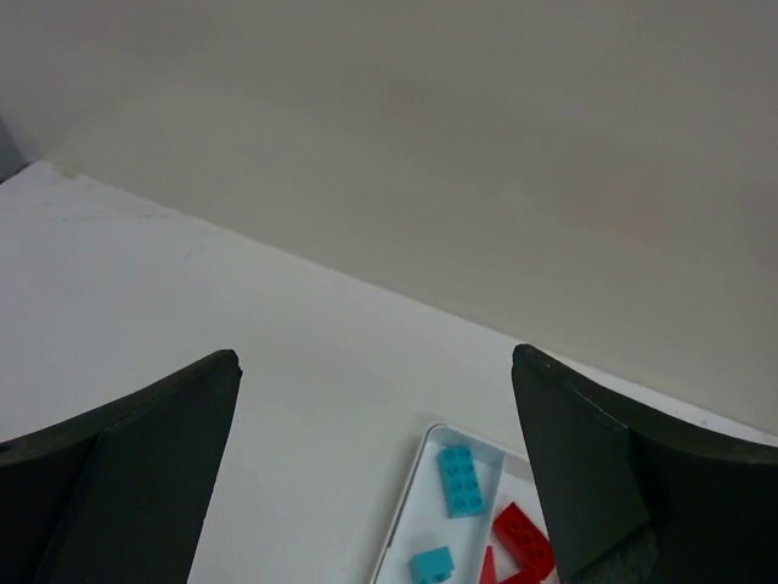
**How far should the end effector advance along its axis to be level with the stepped red block at column 519, row 535? Give it in cm. No need to be exact. Use a full sentence.**
Projected onto the approach axis, the distance from the fingertips to the stepped red block at column 519, row 535 comes to 3cm.

**gripper has to go left to reach the stepped red block at column 519, row 535? Answer yes or no.**
No.

